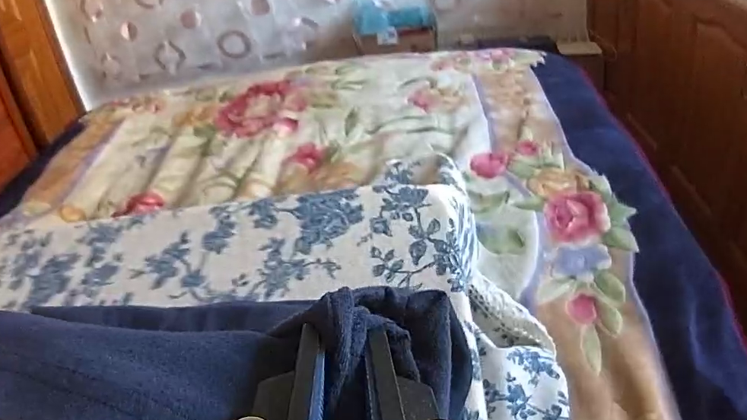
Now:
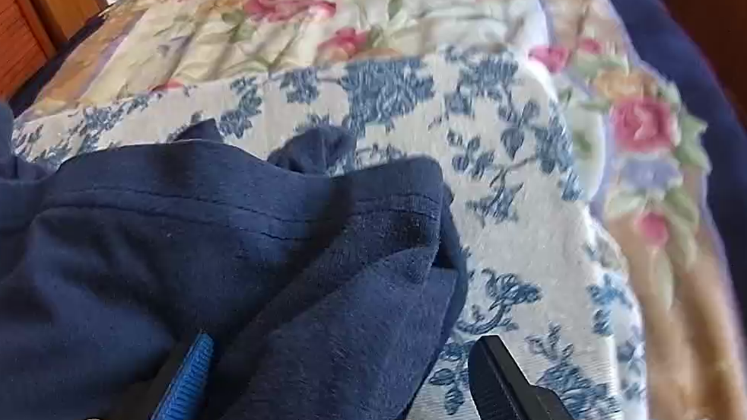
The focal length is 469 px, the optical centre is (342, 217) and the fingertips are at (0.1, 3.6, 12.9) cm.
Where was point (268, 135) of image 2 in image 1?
[242, 252]
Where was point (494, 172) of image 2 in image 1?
[402, 275]
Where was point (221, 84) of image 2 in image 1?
[199, 209]
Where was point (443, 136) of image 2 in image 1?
[368, 251]
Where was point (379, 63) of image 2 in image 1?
[324, 195]
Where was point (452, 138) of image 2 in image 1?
[374, 252]
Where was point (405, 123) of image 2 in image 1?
[340, 242]
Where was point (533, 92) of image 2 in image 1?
[437, 212]
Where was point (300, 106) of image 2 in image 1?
[264, 231]
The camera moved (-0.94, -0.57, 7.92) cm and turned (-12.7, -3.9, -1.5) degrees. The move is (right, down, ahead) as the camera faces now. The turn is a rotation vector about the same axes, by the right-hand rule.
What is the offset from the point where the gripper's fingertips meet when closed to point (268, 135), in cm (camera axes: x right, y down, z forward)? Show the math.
Same point in image 1: (242, 252)
Lens distortion: too large to triangulate
Depth: about 22.5 cm
Right of the camera = (x - centre x) * depth / focal length = (268 - 342) * 22.5 / 469 = -3.6 cm
Down from the camera = (y - centre y) * depth / focal length = (135 - 217) * 22.5 / 469 = -3.9 cm
From the fingertips = (right, down, depth) - fingertips = (-3.6, -3.9, 22.5) - (0.1, 3.6, 12.9) = (-3.7, -7.5, 9.6) cm
Between the fingers? no
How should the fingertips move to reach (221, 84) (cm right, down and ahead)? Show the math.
Same point in image 1: (199, 209)
Lens distortion: too large to triangulate
Depth: about 26.7 cm
Right of the camera: about -7.2 cm
Down from the camera: about -8.0 cm
From the fingertips = (right, down, depth) - fingertips = (-7.2, -8.0, 26.7) - (0.1, 3.6, 12.9) = (-7.3, -11.6, 13.8) cm
Between the fingers? no
